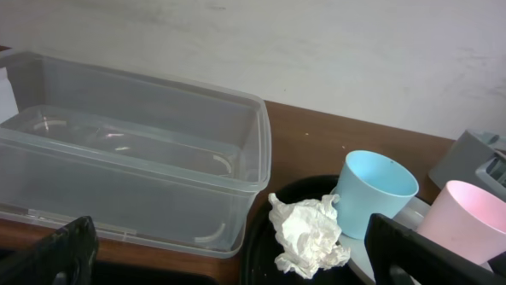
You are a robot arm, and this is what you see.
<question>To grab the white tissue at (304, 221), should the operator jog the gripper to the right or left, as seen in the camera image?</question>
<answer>right</answer>
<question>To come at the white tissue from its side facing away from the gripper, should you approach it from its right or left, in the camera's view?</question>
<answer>right</answer>
